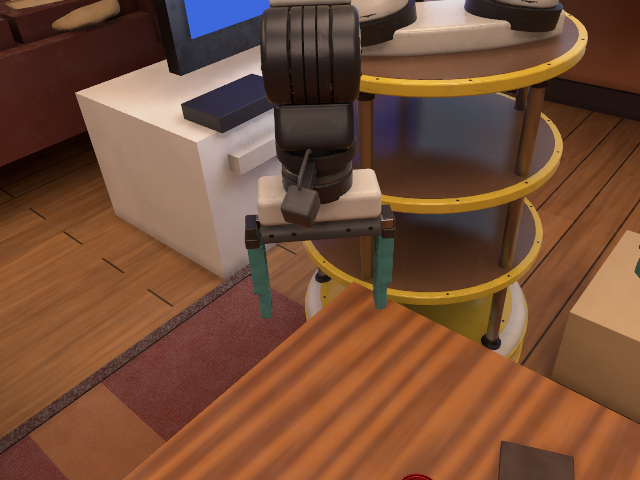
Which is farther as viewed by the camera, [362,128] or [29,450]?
[29,450]

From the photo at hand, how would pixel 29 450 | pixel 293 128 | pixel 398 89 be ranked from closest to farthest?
1. pixel 293 128
2. pixel 398 89
3. pixel 29 450

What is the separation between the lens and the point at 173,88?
1950 millimetres

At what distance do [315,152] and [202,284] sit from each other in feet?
4.961

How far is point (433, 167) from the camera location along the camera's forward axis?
1.114m

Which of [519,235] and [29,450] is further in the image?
[29,450]

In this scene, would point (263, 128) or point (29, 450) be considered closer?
point (29, 450)

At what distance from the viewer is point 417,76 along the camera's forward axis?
90.5 cm

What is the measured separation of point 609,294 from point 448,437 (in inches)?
30.68

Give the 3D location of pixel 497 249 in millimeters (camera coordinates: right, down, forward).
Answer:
(399, 21, 1261)

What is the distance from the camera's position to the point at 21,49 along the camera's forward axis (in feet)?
6.827

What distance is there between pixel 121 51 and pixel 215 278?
3.666 feet

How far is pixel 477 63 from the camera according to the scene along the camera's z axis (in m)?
0.935

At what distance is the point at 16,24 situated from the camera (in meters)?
2.085

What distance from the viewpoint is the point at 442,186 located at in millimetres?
1056

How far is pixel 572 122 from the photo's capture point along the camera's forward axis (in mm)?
2706

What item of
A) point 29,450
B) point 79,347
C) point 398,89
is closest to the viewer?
point 398,89

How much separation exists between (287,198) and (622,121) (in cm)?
274.8

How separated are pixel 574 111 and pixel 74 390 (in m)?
2.545

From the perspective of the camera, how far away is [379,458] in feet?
2.712

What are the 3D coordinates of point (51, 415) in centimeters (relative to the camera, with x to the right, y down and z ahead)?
(-70.5, 46.1, 147.3)

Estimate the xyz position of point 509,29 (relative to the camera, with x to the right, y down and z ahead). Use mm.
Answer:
(325, -360, 961)

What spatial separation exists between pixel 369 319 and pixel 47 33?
1.864m
